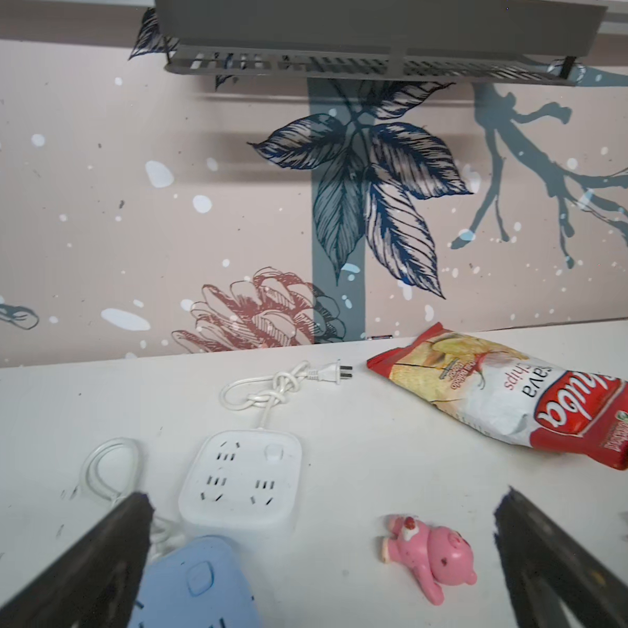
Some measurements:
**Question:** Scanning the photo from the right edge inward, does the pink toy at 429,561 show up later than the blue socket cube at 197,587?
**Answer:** No

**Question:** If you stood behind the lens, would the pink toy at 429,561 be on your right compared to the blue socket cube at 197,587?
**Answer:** Yes

